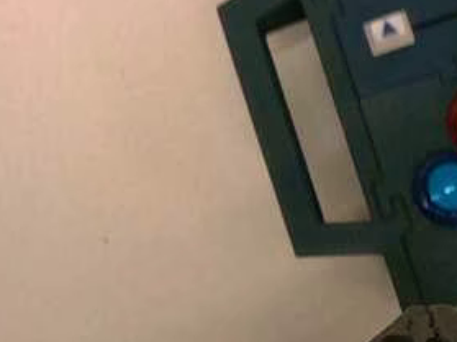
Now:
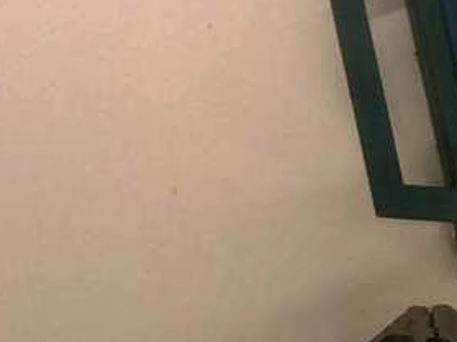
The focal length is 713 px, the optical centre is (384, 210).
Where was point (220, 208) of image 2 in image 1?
[152, 253]
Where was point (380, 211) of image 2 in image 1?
[299, 251]
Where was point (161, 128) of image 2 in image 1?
[85, 179]
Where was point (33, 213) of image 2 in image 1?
out of view
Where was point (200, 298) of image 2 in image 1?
out of view
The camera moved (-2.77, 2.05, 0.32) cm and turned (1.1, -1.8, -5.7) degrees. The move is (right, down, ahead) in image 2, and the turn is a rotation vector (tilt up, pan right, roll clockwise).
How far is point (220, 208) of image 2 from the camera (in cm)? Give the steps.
Same point in image 1: (152, 253)
Lens distortion: small
Without the rotation = (152, 253) rotated by (-1.1, 1.8, 5.7) degrees = (173, 244)
Shift in x = 173 − 220 = -47 px
Pixels from centre = 173 − 384 = -211 px
Depth = (focal length × move right − pixels from centre × move ahead) / shift = (713 × (-2.77) − (-211) × 0.32) / (-47) = (-1975.01 − (-67.52)) / (-47) = -1907.49 / (-47) = 40.6 cm
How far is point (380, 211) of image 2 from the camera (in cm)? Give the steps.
Same point in image 1: (299, 251)
Lens distortion: small
Without the rotation = (299, 251) rotated by (-1.1, 1.8, 5.7) degrees = (317, 257)
Shift in x = 317 − 380 = -63 px
Pixels from centre = 317 − 384 = -67 px
Depth = (focal length × move right − pixels from centre × move ahead) / shift = (713 × (-2.77) − (-67) × 0.32) / (-63) = (-1975.01 − (-21.44)) / (-63) = -1953.57 / (-63) = 31.0 cm
